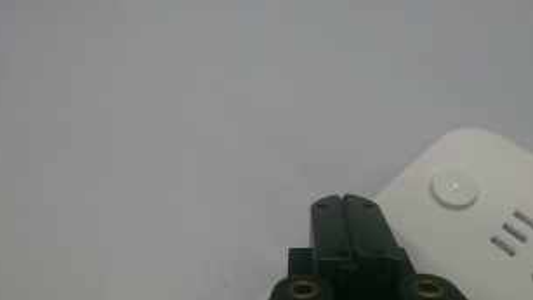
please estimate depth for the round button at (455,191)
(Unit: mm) 126
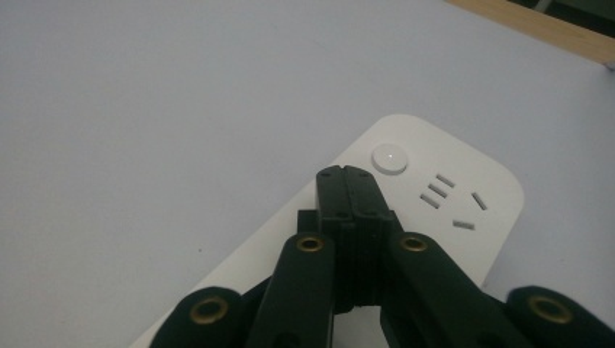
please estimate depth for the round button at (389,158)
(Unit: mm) 132
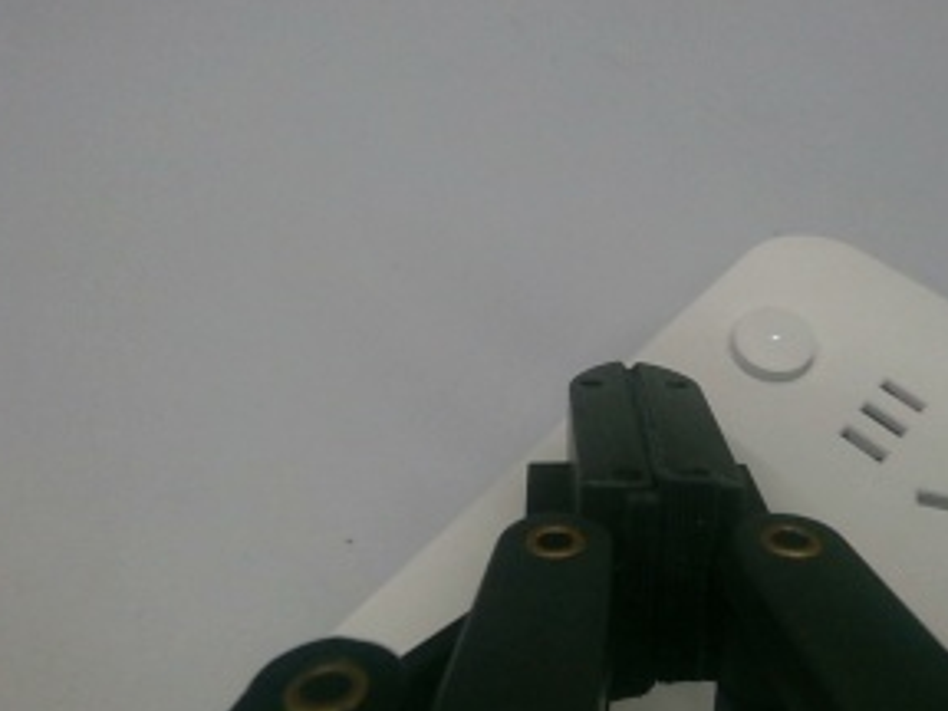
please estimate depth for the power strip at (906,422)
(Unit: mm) 123
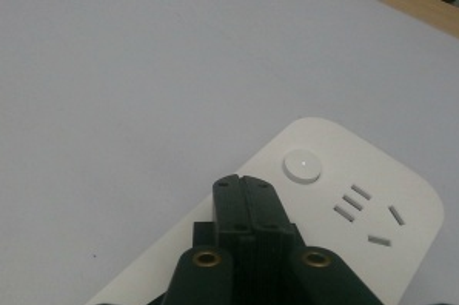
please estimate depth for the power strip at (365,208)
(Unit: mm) 124
